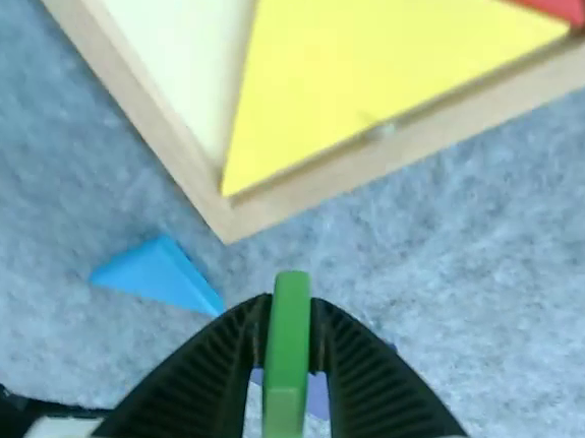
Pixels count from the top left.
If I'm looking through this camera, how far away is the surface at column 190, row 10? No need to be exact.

Approximately 12 centimeters.

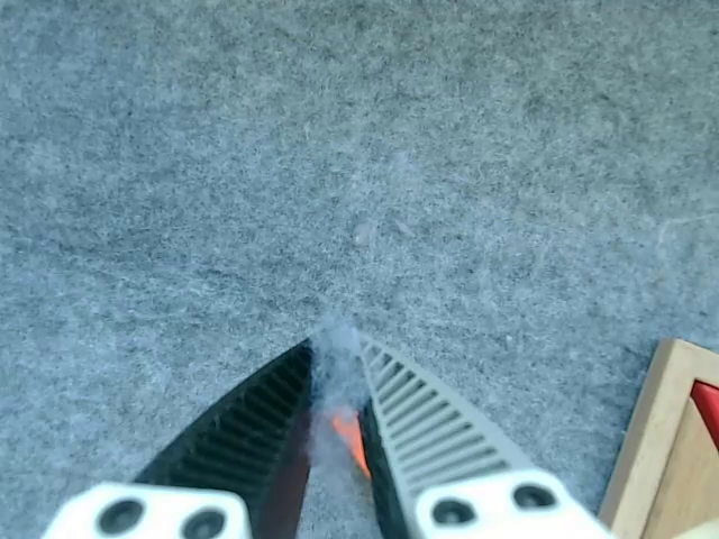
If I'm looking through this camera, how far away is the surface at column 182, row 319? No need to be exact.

Approximately 16 centimeters.

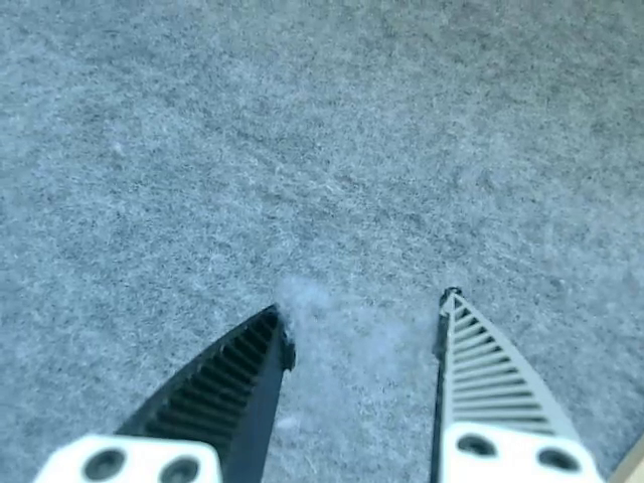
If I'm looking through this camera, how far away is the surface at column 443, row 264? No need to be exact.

Approximately 18 centimeters.

